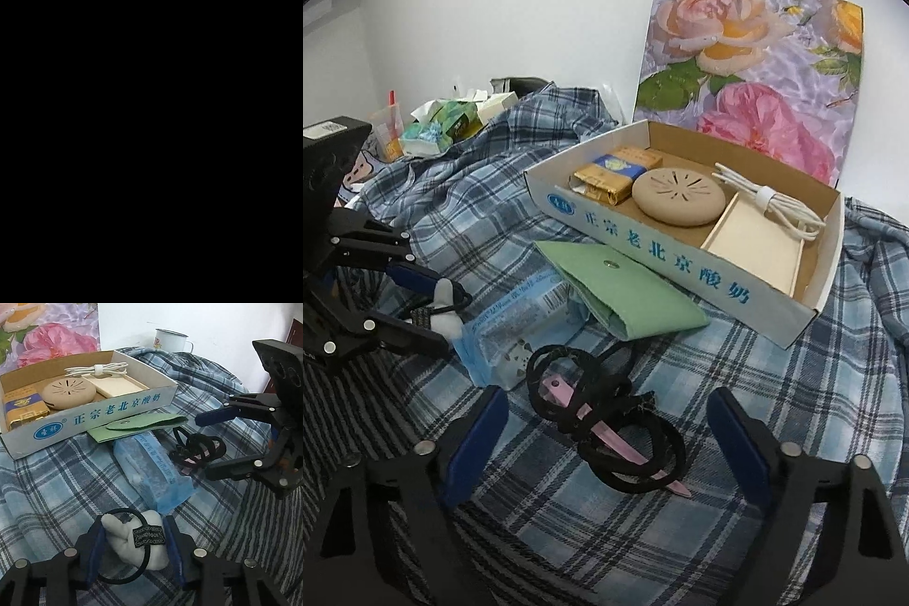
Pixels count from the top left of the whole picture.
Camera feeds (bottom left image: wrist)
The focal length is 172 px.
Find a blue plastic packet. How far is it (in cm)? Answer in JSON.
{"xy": [155, 469], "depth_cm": 13.2}
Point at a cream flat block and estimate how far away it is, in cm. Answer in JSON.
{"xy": [118, 385], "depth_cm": 25.9}
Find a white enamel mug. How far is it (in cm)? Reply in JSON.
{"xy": [170, 340], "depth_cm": 38.8}
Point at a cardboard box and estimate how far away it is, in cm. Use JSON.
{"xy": [107, 410], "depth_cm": 18.1}
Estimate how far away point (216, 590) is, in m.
0.05
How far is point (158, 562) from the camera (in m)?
0.10
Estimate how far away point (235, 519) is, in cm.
13.7
